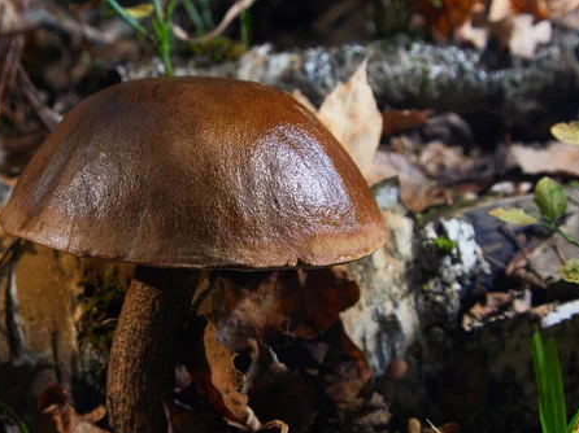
Query: the green leaf near (549, 397) further from lens than the fallen dry leaf near (283, 302)
1: No
2: Yes
Result: 1
Query: How much distance separates the camera from the mushroom near (187, 210)?
1: 72.3 cm
2: 26.7 cm
3: 16.3 cm
4: 44.0 cm
Result: 3
Query: What's the camera-distance offset of pixel (448, 327) beyond pixel (103, 211)?
1: 11.8 cm
2: 6.0 cm
Result: 2
Query: Pixel (567, 355) is how far from the camera?
1: 53.1 cm
2: 34.5 cm
3: 22.4 cm
Result: 3
Query: I'd like the distance from the camera to pixel (133, 311).
1: 13.1 cm
2: 20.2 cm
Result: 2
Query: Estimate the true distance between the mushroom near (187, 210) and the green leaf near (549, 397).
1: 20.9 cm
2: 9.7 cm
Result: 2
Query: In three-dimensional space, how far apart are pixel (133, 311) and pixel (567, 355)?
1: 13.8 cm
2: 1.5 cm
3: 6.5 cm
4: 3.1 cm
Result: 1
